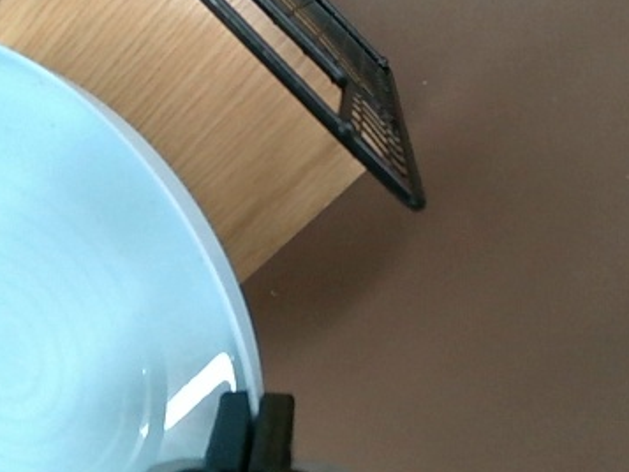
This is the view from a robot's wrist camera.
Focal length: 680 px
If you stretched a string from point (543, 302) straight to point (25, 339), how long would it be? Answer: Around 0.342 m.
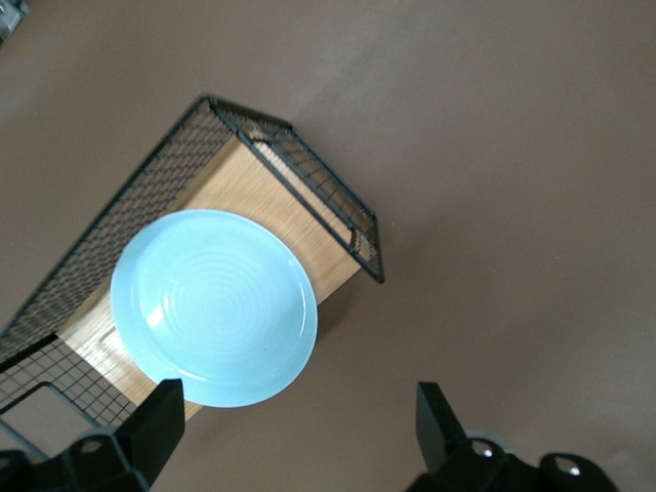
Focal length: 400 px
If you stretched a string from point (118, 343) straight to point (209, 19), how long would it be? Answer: Around 0.368 m.
